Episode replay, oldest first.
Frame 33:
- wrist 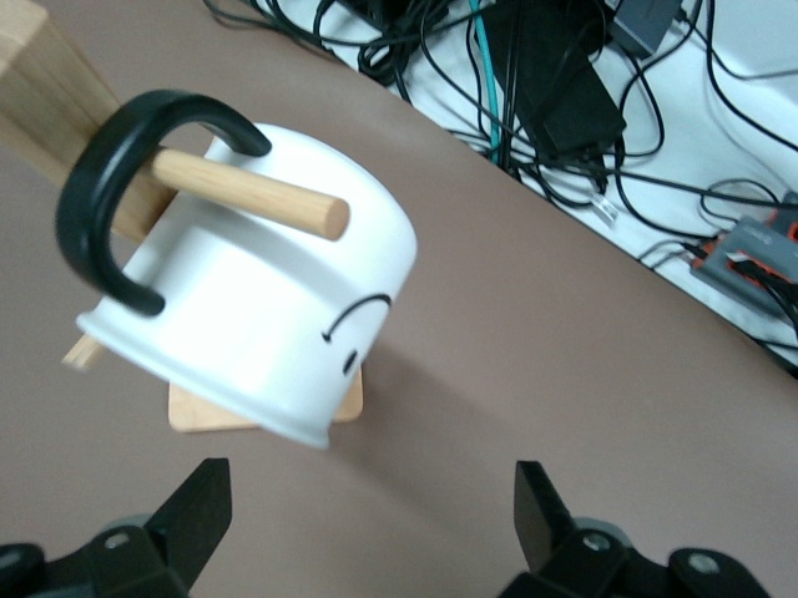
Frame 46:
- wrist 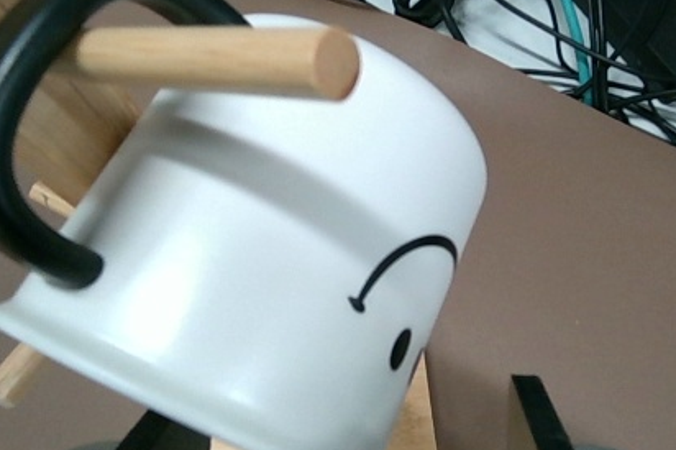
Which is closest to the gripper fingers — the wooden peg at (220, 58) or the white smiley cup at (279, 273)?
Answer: white smiley cup
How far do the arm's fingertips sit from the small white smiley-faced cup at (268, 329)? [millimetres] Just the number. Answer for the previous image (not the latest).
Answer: 65
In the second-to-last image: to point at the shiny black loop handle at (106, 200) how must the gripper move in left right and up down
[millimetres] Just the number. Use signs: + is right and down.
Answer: (-61, -91)
